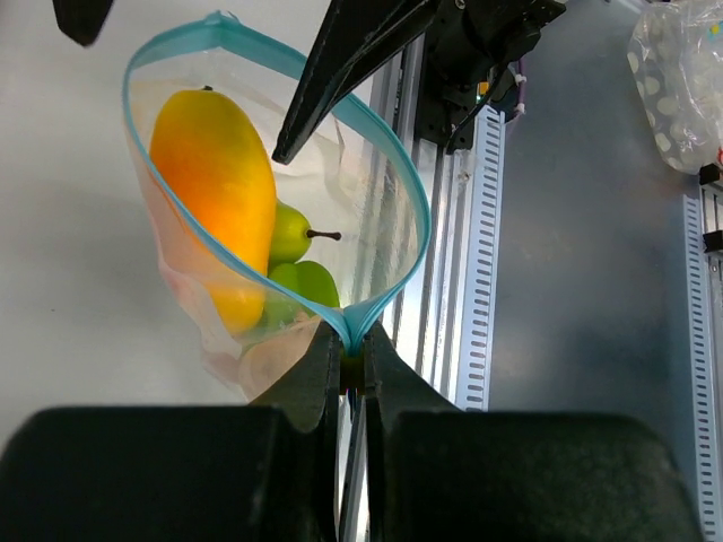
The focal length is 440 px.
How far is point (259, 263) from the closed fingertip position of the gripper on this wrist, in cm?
7.7

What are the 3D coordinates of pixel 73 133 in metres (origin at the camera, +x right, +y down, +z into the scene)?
(-0.224, -0.109, 0.337)

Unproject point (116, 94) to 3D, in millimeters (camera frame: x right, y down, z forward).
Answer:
(-200, -147, 354)

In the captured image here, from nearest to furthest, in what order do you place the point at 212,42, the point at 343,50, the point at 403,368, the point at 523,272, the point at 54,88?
1. the point at 403,368
2. the point at 343,50
3. the point at 212,42
4. the point at 54,88
5. the point at 523,272

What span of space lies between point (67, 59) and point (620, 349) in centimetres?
63.6

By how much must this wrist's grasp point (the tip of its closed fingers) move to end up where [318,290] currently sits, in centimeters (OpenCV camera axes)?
(-2.2, -1.1, 8.5)

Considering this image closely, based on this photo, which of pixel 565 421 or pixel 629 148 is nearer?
pixel 565 421

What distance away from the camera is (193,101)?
197 millimetres

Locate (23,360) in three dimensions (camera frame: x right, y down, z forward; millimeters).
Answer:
(-234, 59, 299)

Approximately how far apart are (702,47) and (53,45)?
2.507 feet

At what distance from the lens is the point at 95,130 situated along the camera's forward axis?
1.126 feet

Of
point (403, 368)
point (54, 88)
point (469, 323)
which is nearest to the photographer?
point (403, 368)

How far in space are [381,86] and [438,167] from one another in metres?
0.105

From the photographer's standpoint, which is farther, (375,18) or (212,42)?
(212,42)

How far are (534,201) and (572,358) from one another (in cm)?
18.7

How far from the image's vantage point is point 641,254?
1.907 feet

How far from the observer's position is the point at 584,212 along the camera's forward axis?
551mm

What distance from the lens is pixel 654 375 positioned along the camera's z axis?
1.800ft

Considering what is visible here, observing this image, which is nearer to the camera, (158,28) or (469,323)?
(158,28)

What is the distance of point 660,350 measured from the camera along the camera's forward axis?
1.844 feet

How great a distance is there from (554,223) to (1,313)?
536 millimetres

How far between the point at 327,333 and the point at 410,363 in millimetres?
34

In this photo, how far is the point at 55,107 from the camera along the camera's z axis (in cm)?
33.5

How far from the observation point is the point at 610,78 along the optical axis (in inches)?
24.51

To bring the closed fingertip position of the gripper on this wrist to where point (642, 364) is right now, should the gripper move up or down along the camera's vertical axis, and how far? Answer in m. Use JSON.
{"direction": "down", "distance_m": 0.092}

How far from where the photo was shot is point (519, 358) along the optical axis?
0.470 metres

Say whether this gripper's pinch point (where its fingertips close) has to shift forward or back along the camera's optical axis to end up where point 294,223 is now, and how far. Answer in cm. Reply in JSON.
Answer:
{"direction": "forward", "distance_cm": 10.4}
